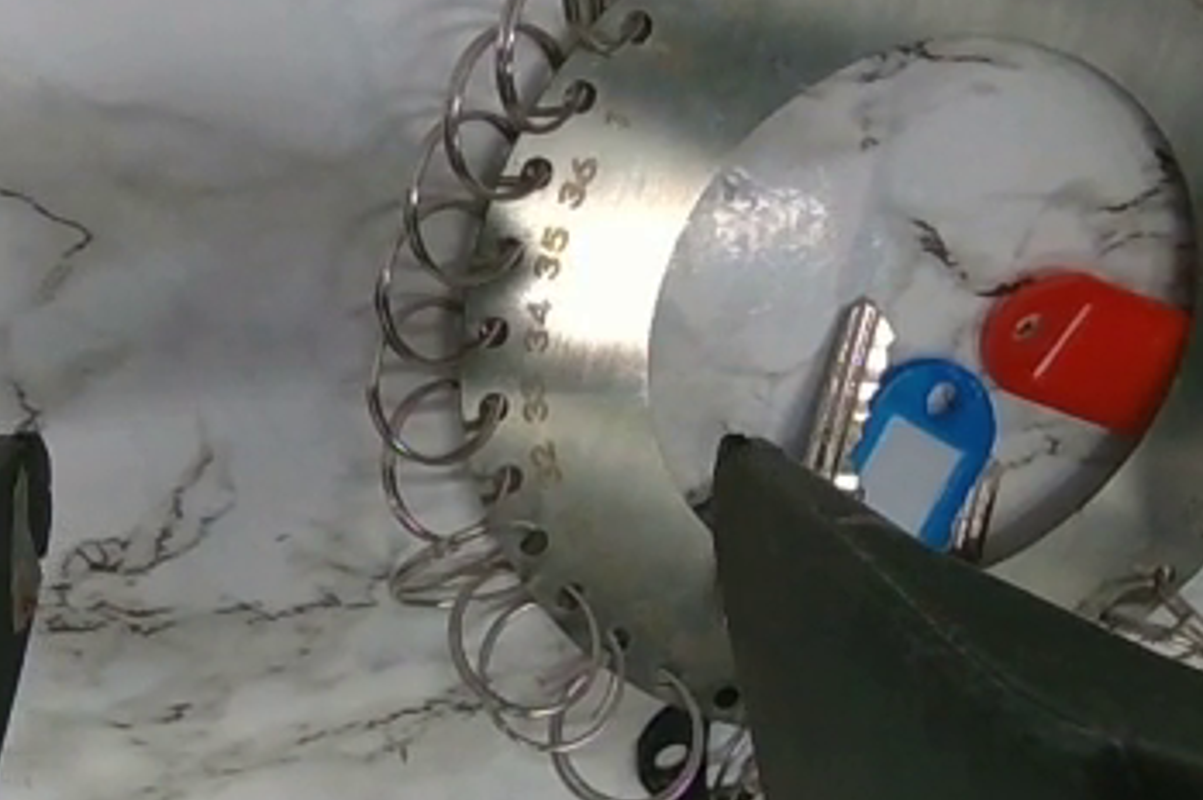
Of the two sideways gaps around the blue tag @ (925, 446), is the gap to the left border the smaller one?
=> no
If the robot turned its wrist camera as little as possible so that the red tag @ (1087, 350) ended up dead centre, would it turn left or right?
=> right
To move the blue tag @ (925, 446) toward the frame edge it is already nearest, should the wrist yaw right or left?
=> left
